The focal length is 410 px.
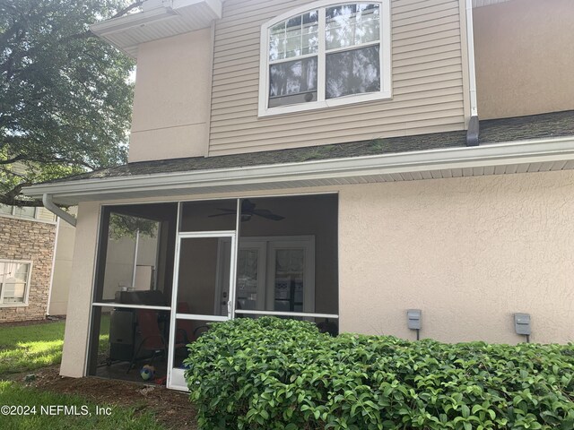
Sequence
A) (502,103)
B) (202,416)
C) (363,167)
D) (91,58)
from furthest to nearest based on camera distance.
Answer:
(91,58) → (502,103) → (363,167) → (202,416)

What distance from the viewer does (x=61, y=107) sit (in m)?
9.75

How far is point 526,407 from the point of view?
7.31 feet

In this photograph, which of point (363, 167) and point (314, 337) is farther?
point (363, 167)

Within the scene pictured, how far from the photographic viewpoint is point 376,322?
4.82m

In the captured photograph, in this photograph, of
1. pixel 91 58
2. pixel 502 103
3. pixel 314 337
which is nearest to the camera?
pixel 314 337

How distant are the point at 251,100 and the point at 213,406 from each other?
4.86m

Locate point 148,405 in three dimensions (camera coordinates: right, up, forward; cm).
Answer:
(-172, -237, 512)

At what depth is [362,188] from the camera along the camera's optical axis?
5.10 meters

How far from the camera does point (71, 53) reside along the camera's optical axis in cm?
987

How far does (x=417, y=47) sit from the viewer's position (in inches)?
220

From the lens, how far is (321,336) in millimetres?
3652

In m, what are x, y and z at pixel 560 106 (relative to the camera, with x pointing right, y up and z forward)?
(3.92, 1.57, 5.91)

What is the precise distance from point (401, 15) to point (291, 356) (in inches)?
195

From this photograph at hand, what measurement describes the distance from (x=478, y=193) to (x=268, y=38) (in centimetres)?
410

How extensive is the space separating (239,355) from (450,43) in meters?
4.79

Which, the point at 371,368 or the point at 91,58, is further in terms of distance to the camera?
the point at 91,58

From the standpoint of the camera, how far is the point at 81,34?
992 centimetres

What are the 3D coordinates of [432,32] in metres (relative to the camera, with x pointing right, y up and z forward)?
(1.96, 2.45, 5.54)

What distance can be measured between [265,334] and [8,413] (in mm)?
3423

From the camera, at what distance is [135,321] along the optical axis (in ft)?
22.4

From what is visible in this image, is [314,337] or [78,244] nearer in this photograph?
[314,337]

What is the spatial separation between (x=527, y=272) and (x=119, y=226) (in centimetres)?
626
